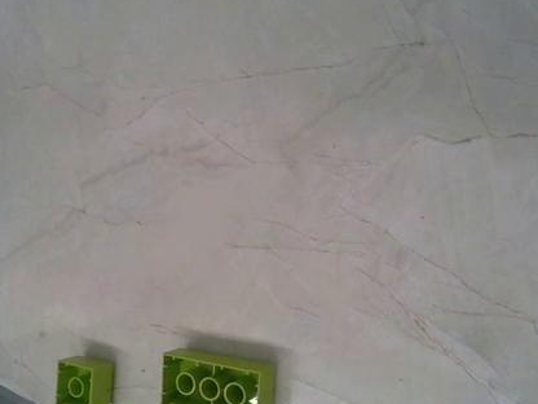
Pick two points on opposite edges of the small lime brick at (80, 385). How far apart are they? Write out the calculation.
True size ≈ 3.9 cm
Opposite edges: (55, 383), (113, 388)
Size in pixels = sqrt((113 - 55)^2 + (388 - 383)^2) = 58 px
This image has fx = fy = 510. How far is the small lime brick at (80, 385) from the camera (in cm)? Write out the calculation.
Depth = focal length * true size / size in pixels = 510 * 3.9 / 58 = 34.3 cm
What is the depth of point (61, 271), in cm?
36.6
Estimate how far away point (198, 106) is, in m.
0.31
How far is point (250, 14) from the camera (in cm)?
29.5
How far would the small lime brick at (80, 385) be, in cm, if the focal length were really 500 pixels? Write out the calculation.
Depth = focal length * true size / size in pixels = 500 * 3.9 / 58 = 33.6 cm
